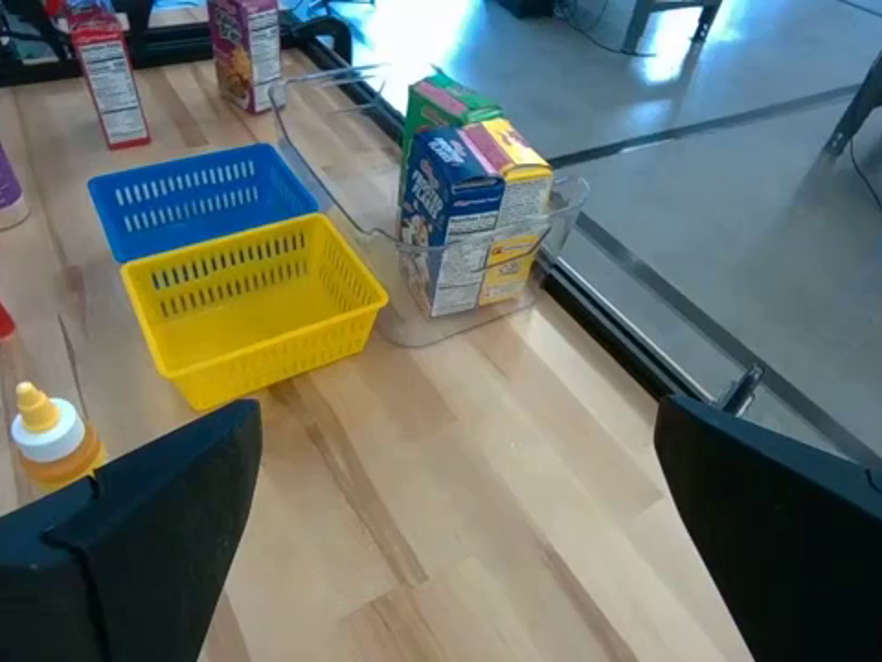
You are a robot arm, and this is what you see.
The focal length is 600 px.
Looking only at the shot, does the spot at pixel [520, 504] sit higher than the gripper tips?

no

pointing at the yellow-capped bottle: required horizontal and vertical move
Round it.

left: 0.17 meters; down: 0.09 meters

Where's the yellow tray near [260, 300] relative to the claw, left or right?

left

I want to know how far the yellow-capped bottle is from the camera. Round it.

approx. 0.27 meters

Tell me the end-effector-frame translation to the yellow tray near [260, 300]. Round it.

left: 0.13 meters; down: 0.09 meters; forward: 0.35 meters

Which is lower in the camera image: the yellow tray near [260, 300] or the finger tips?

the finger tips

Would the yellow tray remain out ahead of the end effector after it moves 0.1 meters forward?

yes

